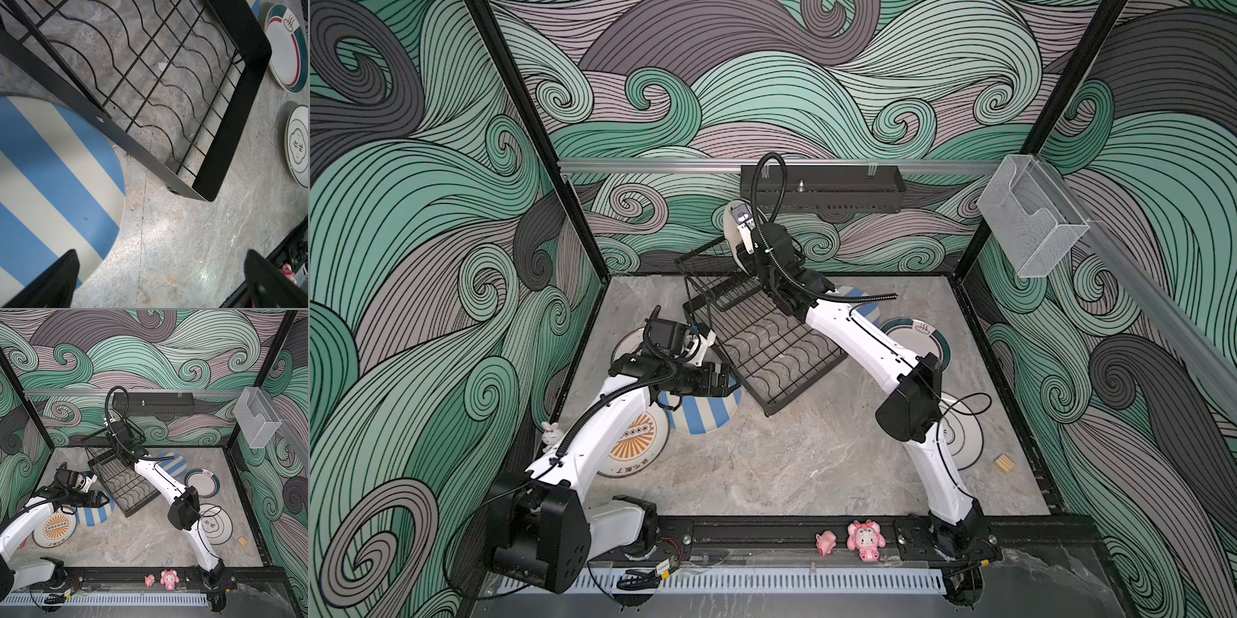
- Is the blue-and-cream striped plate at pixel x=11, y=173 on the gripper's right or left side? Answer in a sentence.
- For the blue-and-cream striped plate at pixel x=11, y=173, it's left.
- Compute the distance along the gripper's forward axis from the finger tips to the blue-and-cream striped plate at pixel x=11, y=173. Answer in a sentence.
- It's 8.7 centimetres.
